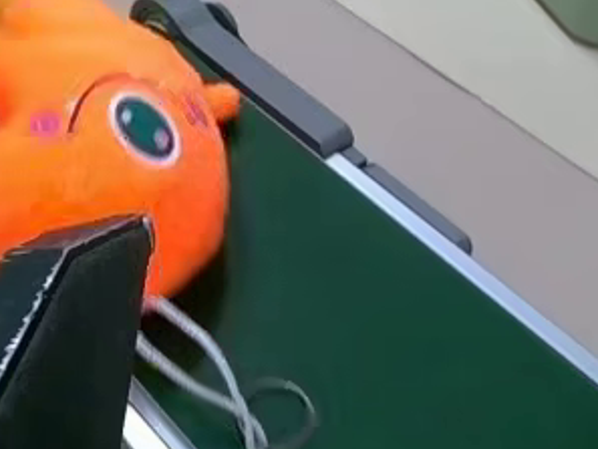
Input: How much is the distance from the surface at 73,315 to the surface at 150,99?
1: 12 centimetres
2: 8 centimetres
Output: 1
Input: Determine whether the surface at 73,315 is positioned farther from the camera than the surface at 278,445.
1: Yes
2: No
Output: 2
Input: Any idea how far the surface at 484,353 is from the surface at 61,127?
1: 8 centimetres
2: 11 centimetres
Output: 2
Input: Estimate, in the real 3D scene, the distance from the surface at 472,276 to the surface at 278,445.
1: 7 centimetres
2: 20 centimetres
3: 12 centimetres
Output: 1
